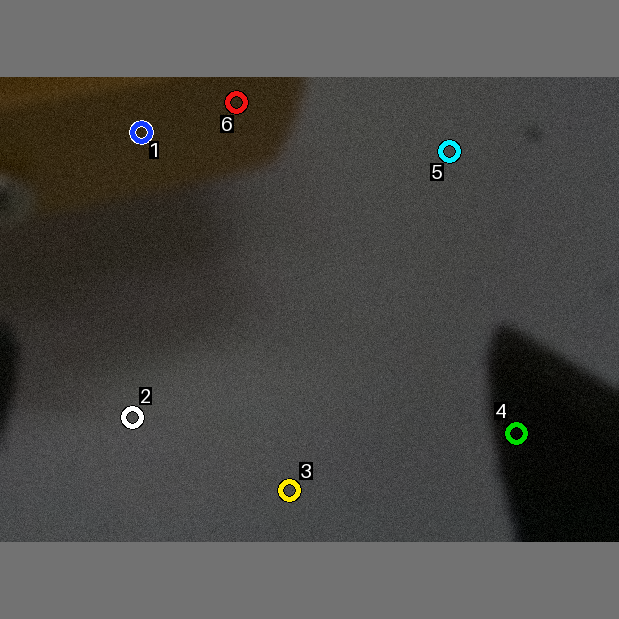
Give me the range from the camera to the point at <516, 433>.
Somewhere near 5.3 inches.

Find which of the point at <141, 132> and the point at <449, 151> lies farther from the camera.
It would be the point at <449, 151>.

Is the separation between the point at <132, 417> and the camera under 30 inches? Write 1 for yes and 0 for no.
1

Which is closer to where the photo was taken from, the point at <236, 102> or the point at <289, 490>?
I'd say the point at <236, 102>.

